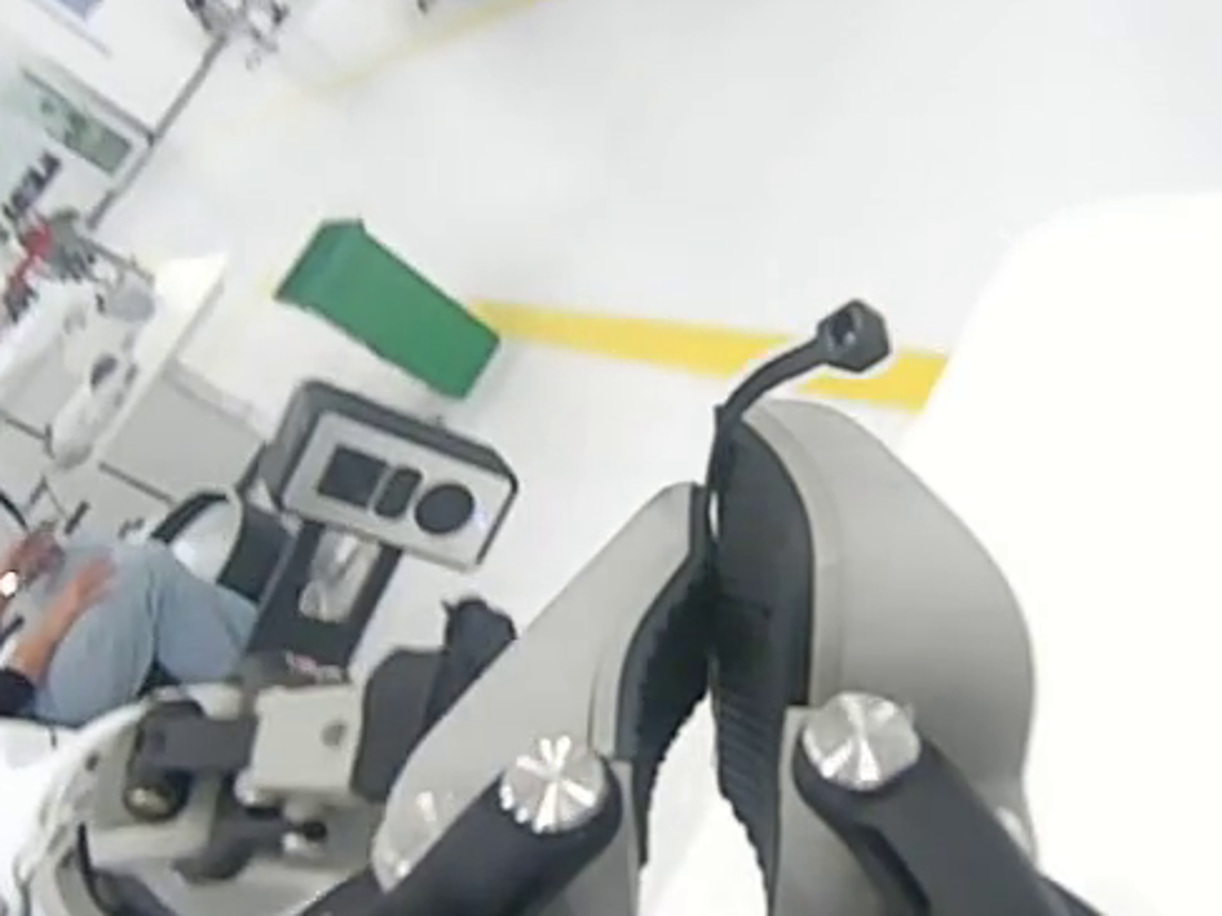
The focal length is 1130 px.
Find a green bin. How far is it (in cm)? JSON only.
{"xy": [345, 279], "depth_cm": 252.5}
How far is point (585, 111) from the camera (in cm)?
317.0
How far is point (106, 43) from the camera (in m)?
6.226
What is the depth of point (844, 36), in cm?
234.3
